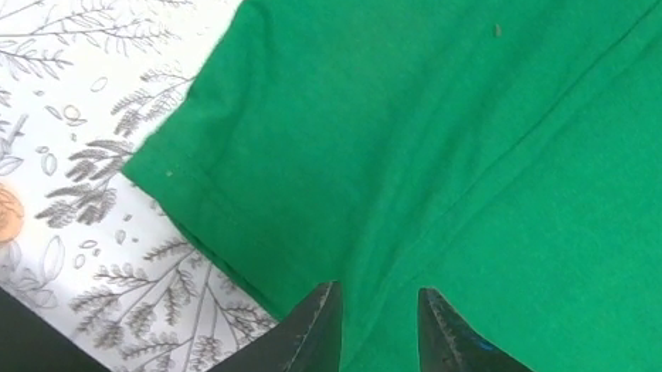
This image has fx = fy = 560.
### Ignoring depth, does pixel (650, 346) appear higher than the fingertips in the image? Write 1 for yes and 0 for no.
0

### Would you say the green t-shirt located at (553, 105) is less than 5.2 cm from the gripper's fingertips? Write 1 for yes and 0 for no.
0

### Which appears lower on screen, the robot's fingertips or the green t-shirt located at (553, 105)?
the robot's fingertips

